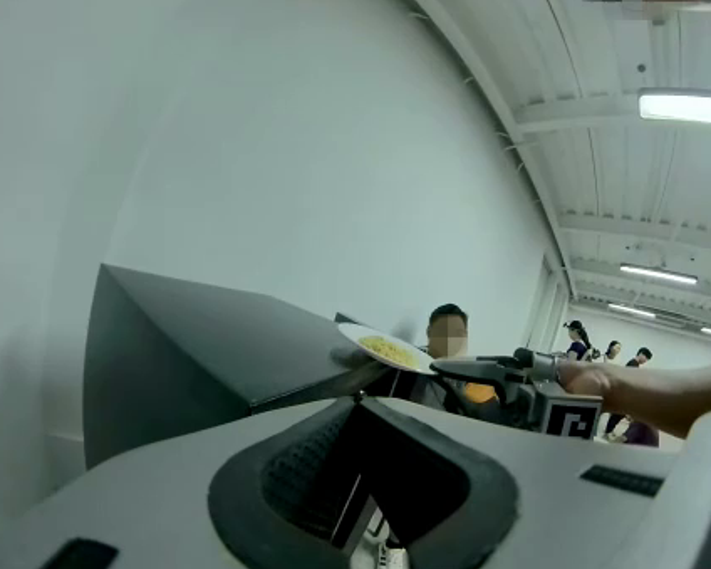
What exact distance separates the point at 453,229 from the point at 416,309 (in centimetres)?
56.2

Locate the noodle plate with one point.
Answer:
(384, 348)

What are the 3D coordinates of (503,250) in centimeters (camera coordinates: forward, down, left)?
(204.4, -28.9, -131.1)

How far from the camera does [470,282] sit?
176.5 centimetres

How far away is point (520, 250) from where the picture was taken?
91.18 inches

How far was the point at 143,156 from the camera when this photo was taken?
0.521 meters

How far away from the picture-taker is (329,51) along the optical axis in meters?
0.778

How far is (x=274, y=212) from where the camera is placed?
0.811 m

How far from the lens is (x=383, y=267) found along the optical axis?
1.189 m

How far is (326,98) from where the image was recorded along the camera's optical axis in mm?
826

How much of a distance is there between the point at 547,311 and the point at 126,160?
4.965 m

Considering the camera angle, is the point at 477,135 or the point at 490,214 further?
the point at 490,214

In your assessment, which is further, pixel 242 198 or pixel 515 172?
pixel 515 172

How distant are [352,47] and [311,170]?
2.002 ft

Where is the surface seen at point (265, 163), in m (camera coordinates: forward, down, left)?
(0.755, -0.396, 0.295)

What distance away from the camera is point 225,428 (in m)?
0.078

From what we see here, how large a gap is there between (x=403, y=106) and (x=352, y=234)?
703 millimetres

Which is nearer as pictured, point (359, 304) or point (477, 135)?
point (359, 304)
